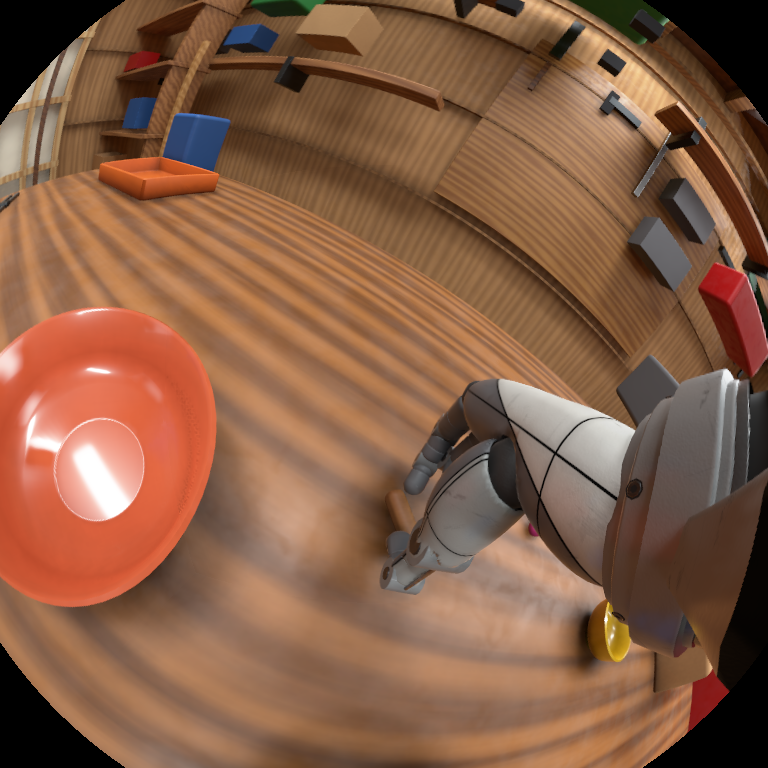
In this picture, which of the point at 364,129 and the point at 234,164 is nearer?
the point at 364,129

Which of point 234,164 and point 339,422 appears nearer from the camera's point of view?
point 339,422

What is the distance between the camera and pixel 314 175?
44.75 inches

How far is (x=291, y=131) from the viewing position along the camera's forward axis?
100.4 centimetres

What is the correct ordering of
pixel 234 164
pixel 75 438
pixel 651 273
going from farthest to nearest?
pixel 234 164, pixel 651 273, pixel 75 438

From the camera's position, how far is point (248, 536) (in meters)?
0.121

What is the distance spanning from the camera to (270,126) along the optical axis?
39.25 inches

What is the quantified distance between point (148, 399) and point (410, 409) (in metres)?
0.210

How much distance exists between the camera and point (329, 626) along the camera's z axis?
10.5 cm

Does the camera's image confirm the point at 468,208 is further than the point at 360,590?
Yes

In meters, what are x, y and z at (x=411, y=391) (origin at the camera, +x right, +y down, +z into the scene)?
(0.027, 0.007, 0.275)

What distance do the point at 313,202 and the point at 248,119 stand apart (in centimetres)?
79.1

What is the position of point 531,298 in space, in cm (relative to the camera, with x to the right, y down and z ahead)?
(71.6, -41.5, 118.2)

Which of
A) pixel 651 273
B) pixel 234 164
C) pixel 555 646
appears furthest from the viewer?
pixel 234 164

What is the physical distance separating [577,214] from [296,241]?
3.982ft

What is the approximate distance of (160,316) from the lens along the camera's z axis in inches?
7.10

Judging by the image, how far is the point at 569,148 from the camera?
27.69 inches

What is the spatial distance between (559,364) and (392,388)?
4.609 ft

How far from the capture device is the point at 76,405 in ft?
0.300

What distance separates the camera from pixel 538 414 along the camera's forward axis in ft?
0.242

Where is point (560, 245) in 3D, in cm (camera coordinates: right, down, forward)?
(79.3, -62.3, 97.1)

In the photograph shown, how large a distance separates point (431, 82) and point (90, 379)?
156.5cm

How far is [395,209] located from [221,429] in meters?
1.325
